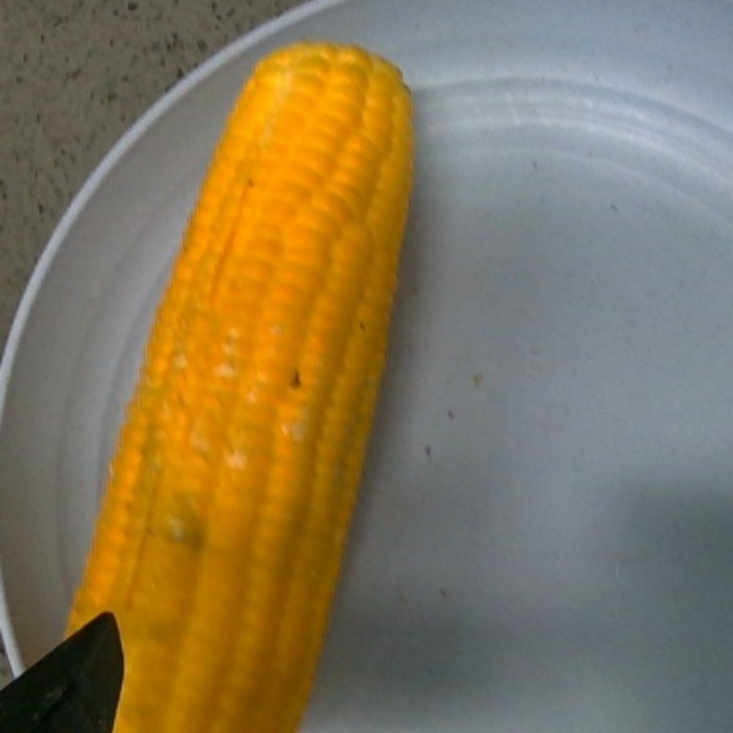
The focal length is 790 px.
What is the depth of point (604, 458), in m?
0.176
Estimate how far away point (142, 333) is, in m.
0.184
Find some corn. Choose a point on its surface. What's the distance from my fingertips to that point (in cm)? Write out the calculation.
Where the fingertips would meet: pixel (421, 633), depth ≈ 10.0 cm
Corn: pixel (238, 452), depth ≈ 14.1 cm
Forward = object depth - fingertip depth = 14.1 - 10.0 = 4.1 cm
Right of the fingertips ≈ -3.0 cm
Down from the fingertips ≈ -2.3 cm
Total distance = sqrt(forward^2 + right^2 + down^2) = sqrt(4.1^2 + (-3.0)^2 + (-2.3)^2) = 5.6 cm
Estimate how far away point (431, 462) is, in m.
0.180
